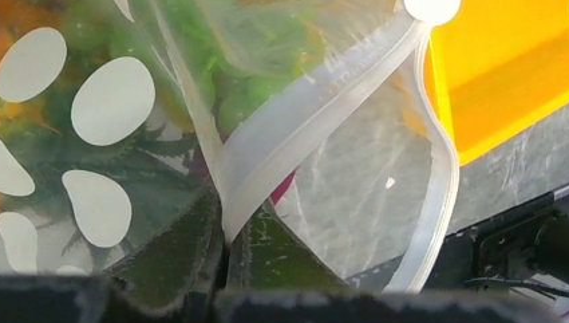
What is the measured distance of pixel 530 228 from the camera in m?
0.597

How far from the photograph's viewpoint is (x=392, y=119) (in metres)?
0.473

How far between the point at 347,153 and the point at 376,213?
67mm

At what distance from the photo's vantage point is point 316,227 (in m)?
0.465

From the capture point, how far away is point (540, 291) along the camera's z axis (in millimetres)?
634

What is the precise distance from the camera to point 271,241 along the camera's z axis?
95 millimetres

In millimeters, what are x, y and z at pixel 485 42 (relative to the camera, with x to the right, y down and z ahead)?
(175, -104, 503)

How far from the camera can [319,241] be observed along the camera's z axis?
0.471 meters

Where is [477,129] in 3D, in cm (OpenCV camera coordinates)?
(14.9, -2.6, 45.2)

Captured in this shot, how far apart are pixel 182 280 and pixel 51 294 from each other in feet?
0.151

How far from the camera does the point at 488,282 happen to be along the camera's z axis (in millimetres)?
590

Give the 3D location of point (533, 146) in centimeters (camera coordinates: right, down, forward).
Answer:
(24.6, -1.6, 58.0)

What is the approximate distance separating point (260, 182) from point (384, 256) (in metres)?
0.410

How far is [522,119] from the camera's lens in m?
0.460

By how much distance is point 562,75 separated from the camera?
19.69 inches
